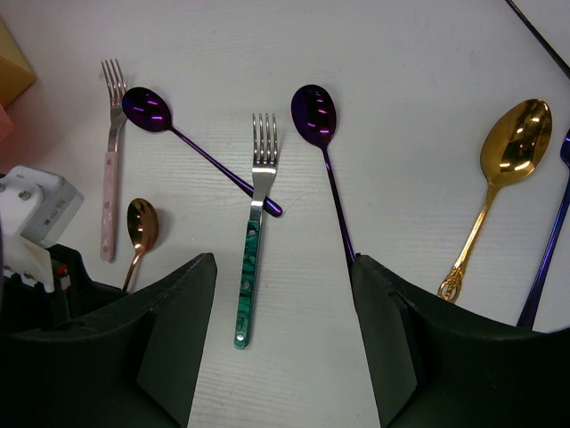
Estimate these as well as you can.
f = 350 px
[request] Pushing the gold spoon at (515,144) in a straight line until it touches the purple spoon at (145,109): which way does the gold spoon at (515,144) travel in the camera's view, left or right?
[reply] Left.
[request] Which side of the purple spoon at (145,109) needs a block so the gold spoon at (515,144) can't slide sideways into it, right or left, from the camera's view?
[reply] Right.
